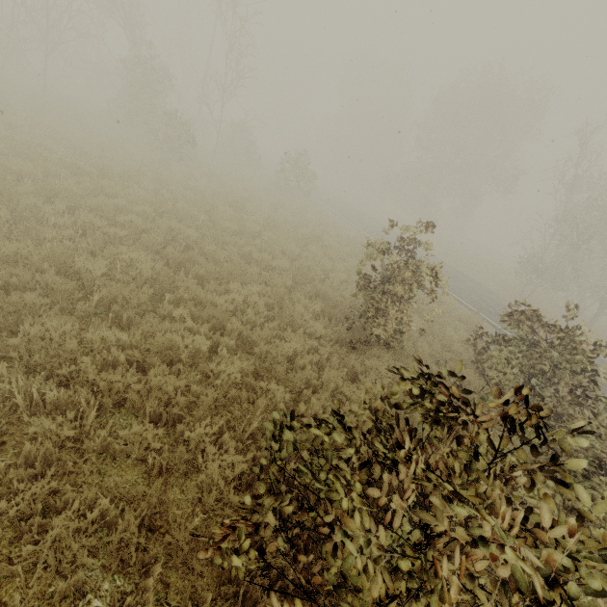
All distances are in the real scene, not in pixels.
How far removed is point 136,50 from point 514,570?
93.4 feet

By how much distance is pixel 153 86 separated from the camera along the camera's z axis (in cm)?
1824

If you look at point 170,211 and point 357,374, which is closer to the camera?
point 357,374

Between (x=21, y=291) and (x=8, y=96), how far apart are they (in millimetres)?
17227

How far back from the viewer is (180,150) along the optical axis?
19.6m

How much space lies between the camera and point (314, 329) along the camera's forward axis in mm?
6942

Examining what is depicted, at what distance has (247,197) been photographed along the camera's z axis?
50.6 feet

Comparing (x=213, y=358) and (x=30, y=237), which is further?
(x=30, y=237)

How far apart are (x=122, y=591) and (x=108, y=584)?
0.46ft

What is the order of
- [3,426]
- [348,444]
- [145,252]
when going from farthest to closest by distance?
[145,252] → [3,426] → [348,444]

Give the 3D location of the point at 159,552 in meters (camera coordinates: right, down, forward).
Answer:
(-1.40, 2.43, 3.03)

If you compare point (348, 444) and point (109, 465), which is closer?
point (348, 444)

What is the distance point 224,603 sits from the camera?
2.89 m

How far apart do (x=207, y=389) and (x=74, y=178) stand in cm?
901

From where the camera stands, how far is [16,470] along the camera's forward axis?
113 inches

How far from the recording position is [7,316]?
4.33 m

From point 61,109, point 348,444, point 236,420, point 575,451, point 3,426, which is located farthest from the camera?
point 61,109

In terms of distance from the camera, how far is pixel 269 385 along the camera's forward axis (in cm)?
484

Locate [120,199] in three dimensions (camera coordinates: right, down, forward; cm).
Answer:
(-530, -301, 897)

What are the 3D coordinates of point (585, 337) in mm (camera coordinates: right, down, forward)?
(5514, 668, 6008)

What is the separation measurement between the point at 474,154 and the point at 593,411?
32.0 meters

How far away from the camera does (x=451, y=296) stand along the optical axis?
14.0 m
